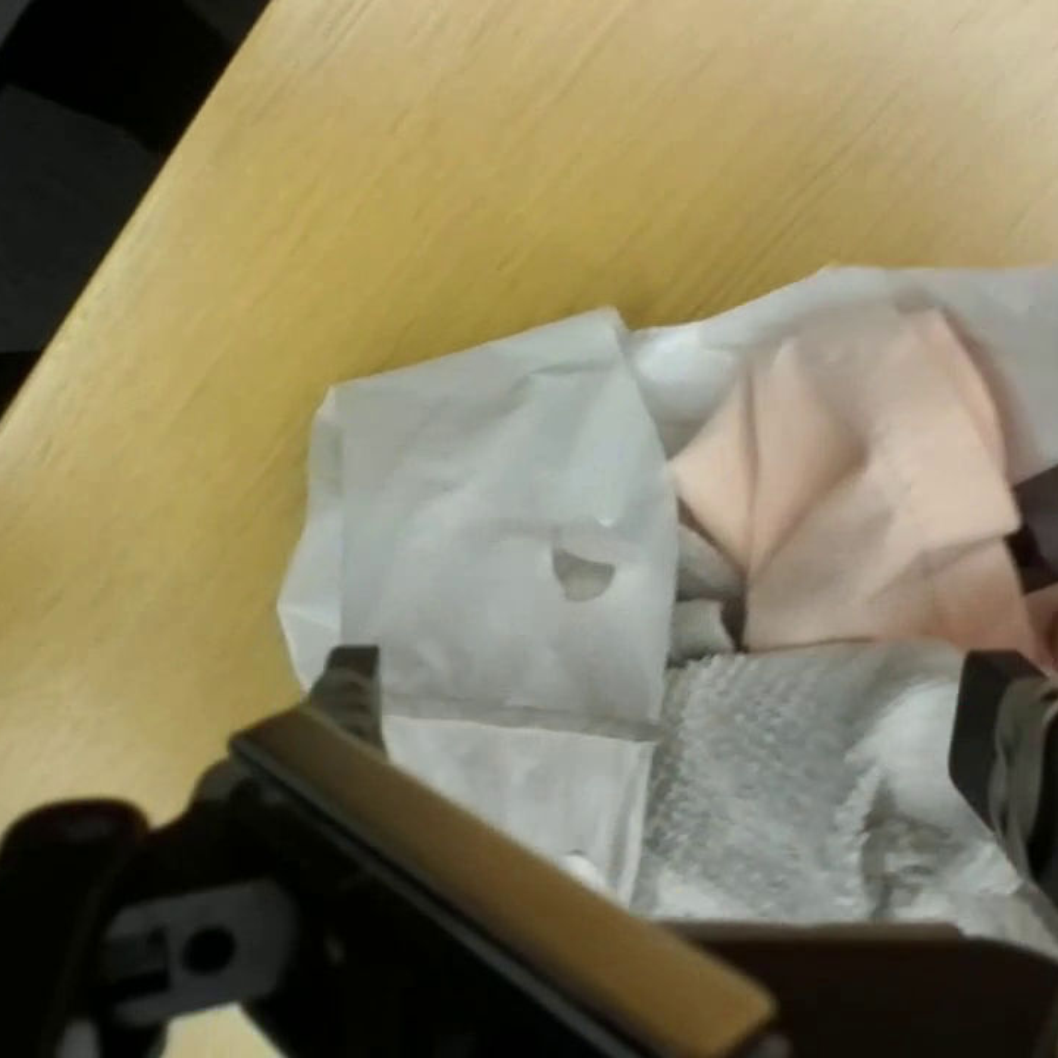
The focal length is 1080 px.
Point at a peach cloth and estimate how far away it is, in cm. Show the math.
Location: (839, 472)
Edges: (812, 329), (874, 637)
Apparent span = sqrt((874 - 812)^2 + (637 - 329)^2) = 314 px
True span ≈ 7.0 cm
Distance from the camera = focal length * true span / apparent span = 1080 * 7.0 / 314 = 24.1 cm
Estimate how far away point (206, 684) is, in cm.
32.8
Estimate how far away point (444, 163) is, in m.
0.29
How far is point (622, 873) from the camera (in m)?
0.23
